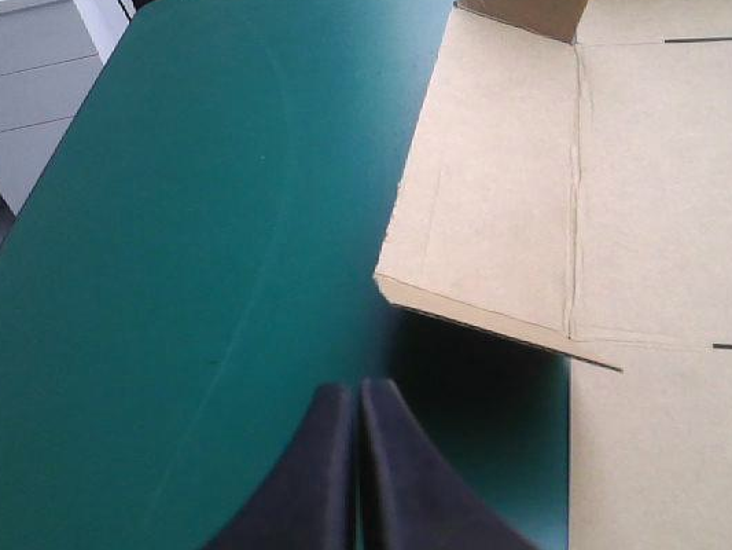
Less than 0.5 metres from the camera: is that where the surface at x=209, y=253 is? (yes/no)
yes

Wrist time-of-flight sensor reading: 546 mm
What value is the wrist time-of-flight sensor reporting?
546 mm

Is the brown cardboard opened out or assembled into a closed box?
Opened out

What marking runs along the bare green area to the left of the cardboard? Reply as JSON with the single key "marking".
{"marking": "faint curved line"}

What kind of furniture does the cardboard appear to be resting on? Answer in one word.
Table

